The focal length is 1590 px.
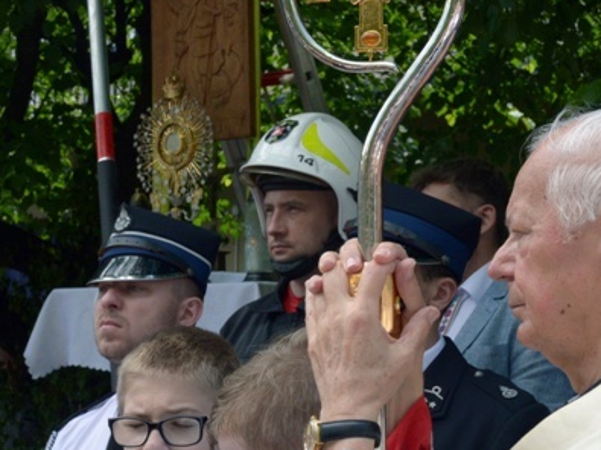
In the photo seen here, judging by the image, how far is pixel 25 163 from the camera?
33.1 feet

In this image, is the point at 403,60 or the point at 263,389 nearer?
the point at 263,389

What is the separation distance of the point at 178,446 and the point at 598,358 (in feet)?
4.72

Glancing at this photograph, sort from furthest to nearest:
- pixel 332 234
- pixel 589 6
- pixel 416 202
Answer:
pixel 589 6
pixel 332 234
pixel 416 202

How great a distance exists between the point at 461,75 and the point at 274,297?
214 inches

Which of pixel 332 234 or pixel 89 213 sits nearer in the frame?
pixel 332 234

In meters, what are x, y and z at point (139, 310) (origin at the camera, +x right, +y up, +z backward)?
(-0.47, -0.25, -4.69)

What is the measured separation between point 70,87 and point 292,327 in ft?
20.6

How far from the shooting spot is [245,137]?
665cm

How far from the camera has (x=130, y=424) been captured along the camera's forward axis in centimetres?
364

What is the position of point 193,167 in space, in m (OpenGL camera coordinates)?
(-0.44, 0.24, -6.66)

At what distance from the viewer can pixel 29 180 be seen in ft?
33.0

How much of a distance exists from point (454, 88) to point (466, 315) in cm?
551

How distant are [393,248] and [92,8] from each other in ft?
14.9

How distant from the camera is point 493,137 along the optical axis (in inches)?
347

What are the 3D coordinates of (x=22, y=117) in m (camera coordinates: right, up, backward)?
(-1.82, 0.70, -10.49)

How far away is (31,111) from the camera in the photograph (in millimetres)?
11146

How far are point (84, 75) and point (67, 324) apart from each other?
4.47 metres

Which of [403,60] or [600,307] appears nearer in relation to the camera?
[600,307]

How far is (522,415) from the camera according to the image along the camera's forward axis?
135 inches

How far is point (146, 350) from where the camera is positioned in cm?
377

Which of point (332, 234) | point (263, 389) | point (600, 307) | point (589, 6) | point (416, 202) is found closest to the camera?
point (600, 307)

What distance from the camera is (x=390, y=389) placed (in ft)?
7.84
